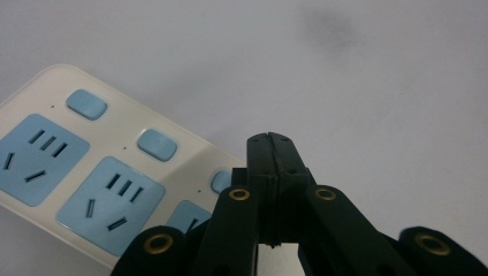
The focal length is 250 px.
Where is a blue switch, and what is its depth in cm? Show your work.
Position in the image: (85, 104)
Edge pixels: (72, 96), (101, 113)
Span in the image = √((101 − 72)² + (113 − 96)²) = 34 px
Physical span ≈ 1.8 cm
Distance = focal length × physical span ÷ span in the image = 250 × 1.8 ÷ 34 = 13.2 cm
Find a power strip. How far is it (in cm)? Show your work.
Position in the image: (111, 174)
Edge pixels: (62, 239), (140, 103)
Span in the image = √((140 − 62)² + (239 − 103)²) = 157 px
Physical span ≈ 7.0 cm
Distance = focal length × physical span ÷ span in the image = 250 × 7.0 ÷ 157 = 11.1 cm
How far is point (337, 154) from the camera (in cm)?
17.7
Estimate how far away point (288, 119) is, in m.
0.181
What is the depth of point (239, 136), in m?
0.168
